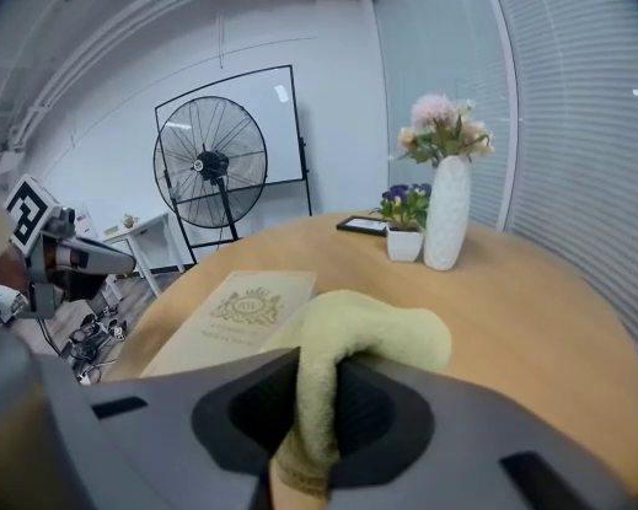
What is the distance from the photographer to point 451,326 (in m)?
0.21

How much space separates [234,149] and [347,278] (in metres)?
1.06

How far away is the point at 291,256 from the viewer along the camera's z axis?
433 mm

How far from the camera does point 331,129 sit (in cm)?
138.8

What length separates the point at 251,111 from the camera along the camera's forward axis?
117.9cm

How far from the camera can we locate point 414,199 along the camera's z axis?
1.003 ft

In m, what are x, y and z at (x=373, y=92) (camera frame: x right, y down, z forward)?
(0.435, -1.324, 1.197)

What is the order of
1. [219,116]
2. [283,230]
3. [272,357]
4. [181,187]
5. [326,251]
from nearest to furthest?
1. [272,357]
2. [326,251]
3. [283,230]
4. [219,116]
5. [181,187]

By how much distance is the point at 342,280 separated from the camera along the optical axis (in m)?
0.33

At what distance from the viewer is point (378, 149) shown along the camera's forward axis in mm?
1399

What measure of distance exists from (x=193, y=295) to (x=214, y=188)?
1148 mm

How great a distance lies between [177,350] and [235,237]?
1202 mm

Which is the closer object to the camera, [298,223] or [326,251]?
[326,251]

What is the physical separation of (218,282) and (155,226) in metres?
2.21

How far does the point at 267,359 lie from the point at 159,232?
252.4 cm

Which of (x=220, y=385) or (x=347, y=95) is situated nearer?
(x=220, y=385)

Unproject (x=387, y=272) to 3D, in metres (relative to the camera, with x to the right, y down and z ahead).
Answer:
(0.130, 0.032, 0.337)

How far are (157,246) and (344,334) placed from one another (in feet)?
8.68

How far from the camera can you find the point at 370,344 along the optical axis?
0.09 metres

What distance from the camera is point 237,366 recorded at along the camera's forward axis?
0.07 m

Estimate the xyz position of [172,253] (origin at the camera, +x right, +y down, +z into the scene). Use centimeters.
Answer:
(-175.9, -2.1, 189.9)

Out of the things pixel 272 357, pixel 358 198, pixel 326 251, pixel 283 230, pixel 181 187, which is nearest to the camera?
pixel 272 357

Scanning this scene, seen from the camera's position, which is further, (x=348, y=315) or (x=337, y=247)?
(x=337, y=247)
